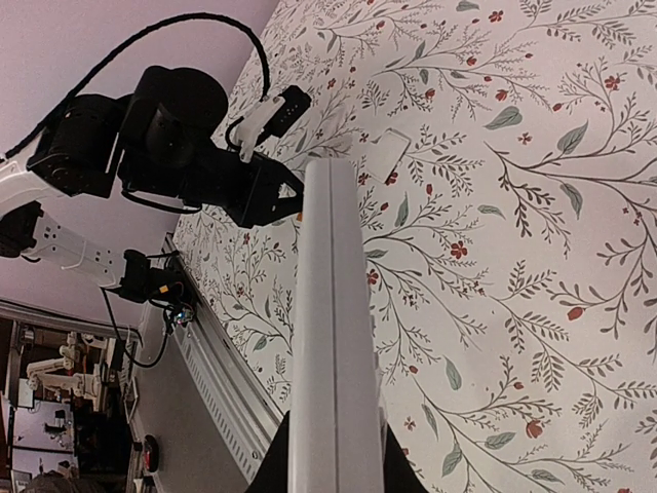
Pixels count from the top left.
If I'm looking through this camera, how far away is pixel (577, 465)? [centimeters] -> 15.1 centimeters
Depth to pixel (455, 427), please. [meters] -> 0.221 meters
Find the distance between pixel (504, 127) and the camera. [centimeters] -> 24.7 centimeters
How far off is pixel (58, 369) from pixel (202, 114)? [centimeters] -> 143.7 centimeters
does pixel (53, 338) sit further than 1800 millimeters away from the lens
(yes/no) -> no
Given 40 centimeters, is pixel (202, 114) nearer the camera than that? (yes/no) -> yes
